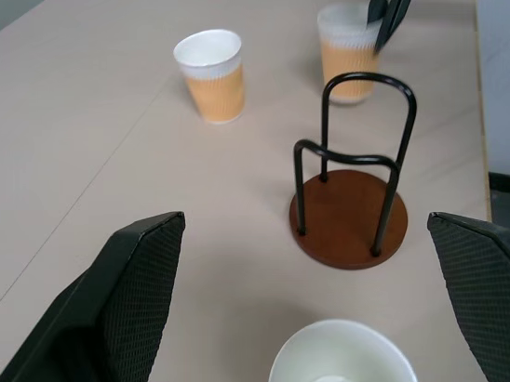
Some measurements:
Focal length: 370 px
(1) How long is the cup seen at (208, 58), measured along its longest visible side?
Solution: 10.0 cm
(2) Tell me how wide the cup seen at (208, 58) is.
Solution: 6.5 cm
